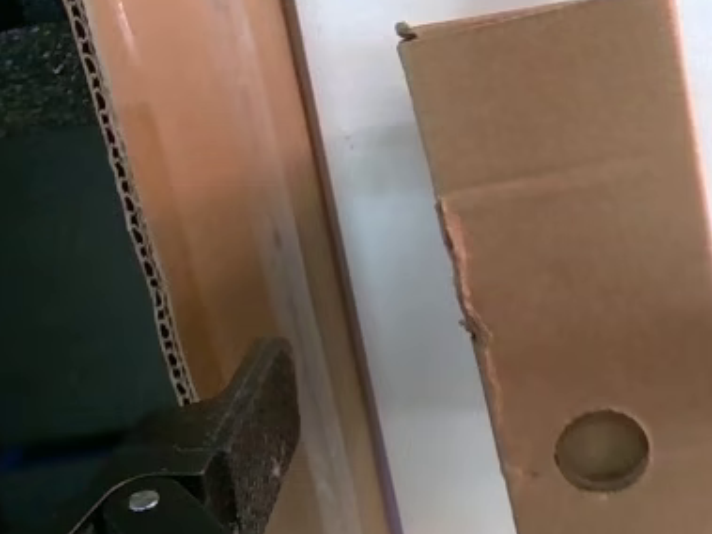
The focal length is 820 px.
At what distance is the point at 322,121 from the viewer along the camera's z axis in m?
0.371

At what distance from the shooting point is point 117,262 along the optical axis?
1.602ft

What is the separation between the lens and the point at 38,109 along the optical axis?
324 mm

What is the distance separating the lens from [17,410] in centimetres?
51.8

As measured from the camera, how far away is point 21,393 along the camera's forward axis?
0.515m

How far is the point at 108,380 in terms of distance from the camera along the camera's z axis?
50.6cm

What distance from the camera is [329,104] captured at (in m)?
0.369

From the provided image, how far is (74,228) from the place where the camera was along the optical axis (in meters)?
0.484
